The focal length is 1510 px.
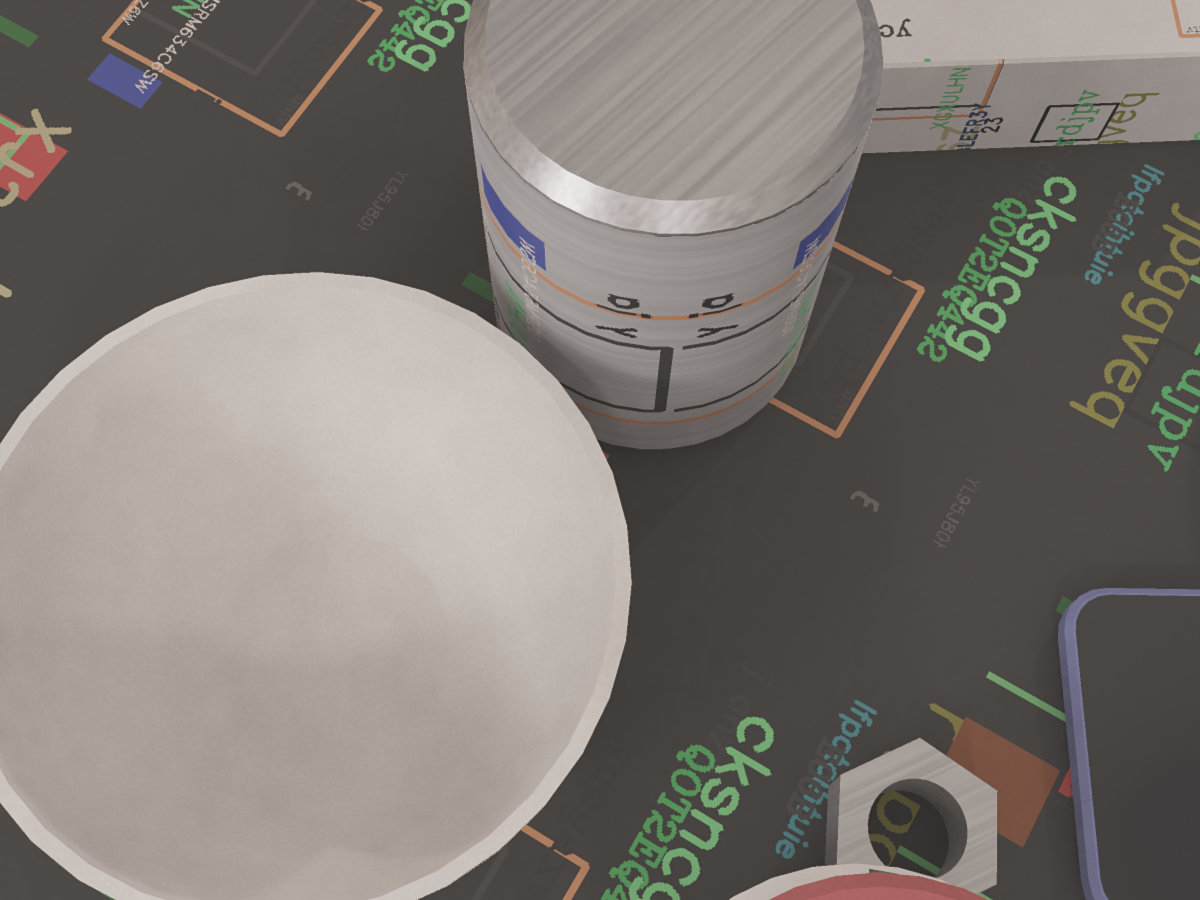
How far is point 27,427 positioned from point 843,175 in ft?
0.535

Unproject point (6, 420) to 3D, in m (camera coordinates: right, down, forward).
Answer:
(-0.139, -0.007, 0.354)

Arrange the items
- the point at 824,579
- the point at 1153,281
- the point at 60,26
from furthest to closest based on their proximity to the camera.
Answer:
the point at 60,26 > the point at 1153,281 > the point at 824,579

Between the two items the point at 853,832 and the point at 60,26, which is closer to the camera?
the point at 853,832

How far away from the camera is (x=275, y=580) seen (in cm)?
33.6

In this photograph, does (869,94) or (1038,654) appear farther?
(1038,654)

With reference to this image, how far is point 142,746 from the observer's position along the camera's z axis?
313mm

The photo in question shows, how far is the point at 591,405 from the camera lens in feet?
1.083

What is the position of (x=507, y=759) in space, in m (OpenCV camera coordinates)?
(-0.019, 0.063, 0.307)

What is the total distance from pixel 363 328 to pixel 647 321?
0.221ft

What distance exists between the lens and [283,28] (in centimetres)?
39.4

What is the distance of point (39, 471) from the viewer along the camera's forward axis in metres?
0.303

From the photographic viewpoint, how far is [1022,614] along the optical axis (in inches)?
13.35

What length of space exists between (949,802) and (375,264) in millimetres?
183

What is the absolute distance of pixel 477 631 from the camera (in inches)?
13.04

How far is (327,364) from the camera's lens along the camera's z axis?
327 millimetres

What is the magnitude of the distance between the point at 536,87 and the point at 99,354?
0.107 meters
